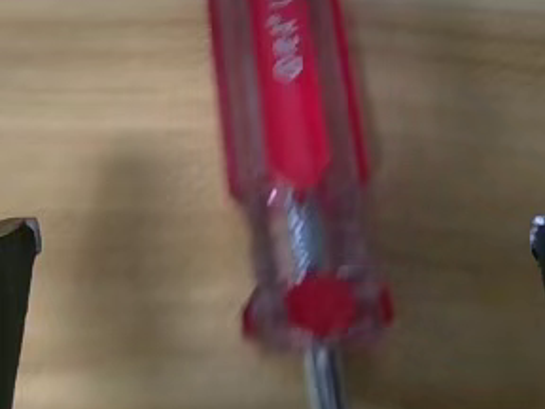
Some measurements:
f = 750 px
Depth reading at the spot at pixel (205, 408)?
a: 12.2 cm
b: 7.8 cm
a: 12.2 cm
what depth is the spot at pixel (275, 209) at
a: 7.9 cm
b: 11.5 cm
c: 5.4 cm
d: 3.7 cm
b: 11.5 cm
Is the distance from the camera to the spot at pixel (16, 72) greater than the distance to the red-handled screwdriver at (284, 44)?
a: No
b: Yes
b: Yes
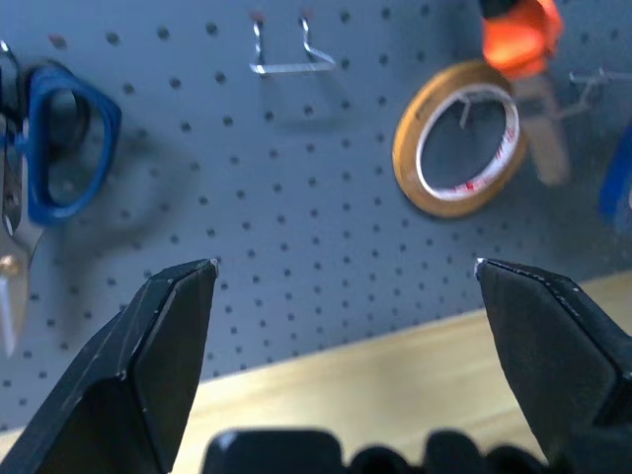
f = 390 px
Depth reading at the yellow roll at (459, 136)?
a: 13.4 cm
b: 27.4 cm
b: 27.4 cm
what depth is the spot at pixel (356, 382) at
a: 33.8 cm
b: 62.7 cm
a: 33.8 cm
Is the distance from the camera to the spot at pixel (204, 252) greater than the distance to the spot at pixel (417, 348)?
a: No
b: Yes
a: No
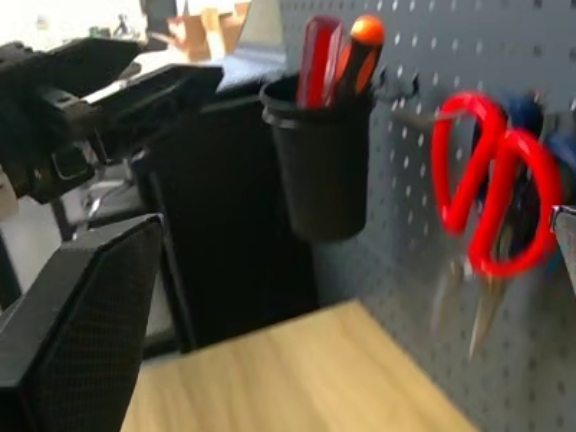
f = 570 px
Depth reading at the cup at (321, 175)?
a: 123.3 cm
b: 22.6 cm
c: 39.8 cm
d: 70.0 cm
c: 39.8 cm
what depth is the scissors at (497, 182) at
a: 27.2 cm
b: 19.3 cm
a: 27.2 cm
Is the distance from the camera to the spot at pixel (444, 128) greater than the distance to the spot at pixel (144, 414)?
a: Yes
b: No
b: No
